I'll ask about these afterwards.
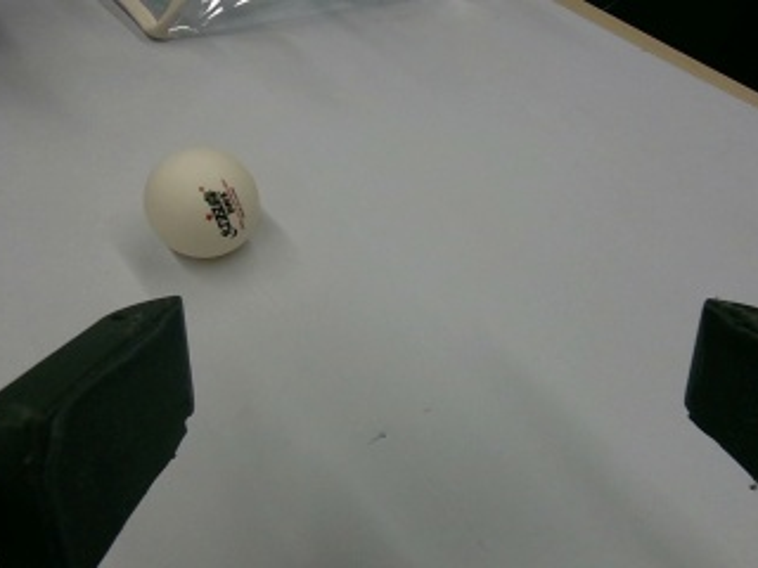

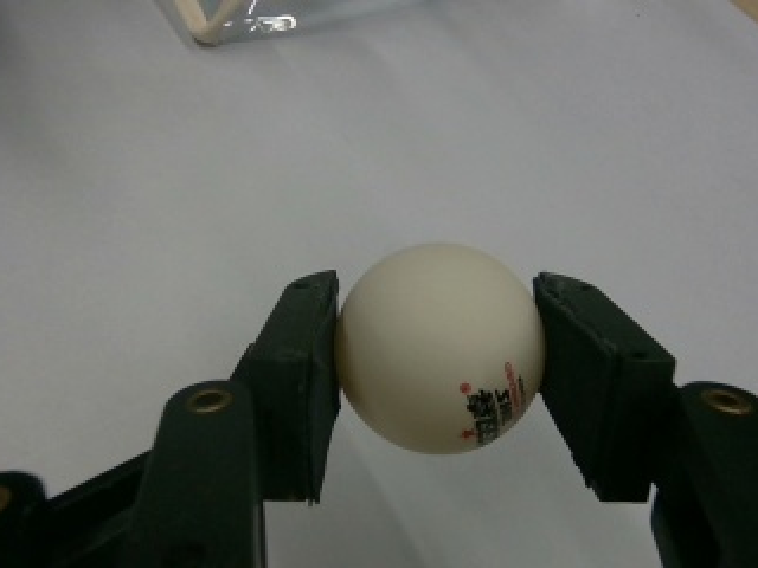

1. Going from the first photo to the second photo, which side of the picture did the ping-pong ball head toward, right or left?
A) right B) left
A
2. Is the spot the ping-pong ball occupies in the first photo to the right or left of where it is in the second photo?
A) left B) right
A
